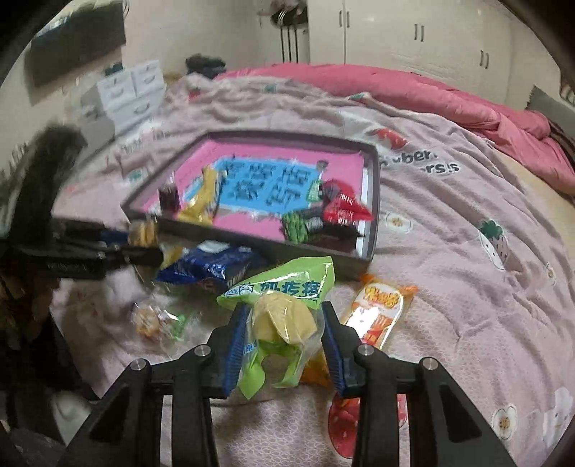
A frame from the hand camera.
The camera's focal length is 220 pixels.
depth at the red packet @ (341,208) (centimetres) = 16.4
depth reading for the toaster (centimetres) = not in view
the spot at pixel (243,355) / the orange packet @ (381,309) distance (centimetres) = 9.6
the blue packet-the spot at pixel (407,107) closer to camera = blue packet
